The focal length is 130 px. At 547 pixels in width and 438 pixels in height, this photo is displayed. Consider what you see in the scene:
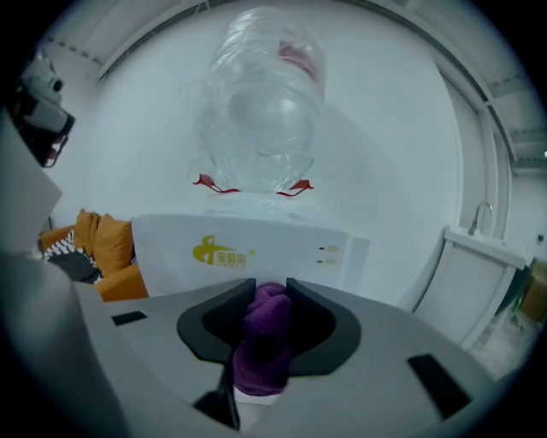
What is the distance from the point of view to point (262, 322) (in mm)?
81

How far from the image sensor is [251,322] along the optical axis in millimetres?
82

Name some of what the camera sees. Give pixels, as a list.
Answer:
- white water dispenser (282, 244)
